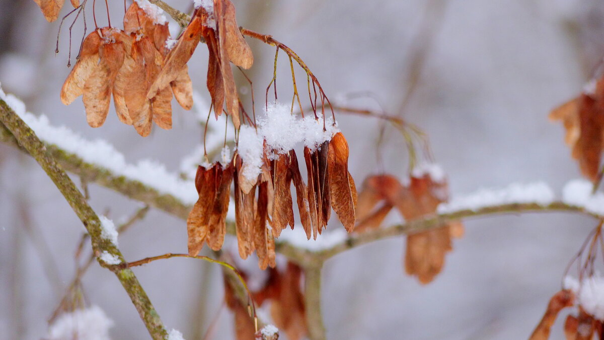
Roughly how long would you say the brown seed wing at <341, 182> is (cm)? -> 3.4 centimeters.
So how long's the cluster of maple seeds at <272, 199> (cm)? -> 5.9 centimeters.
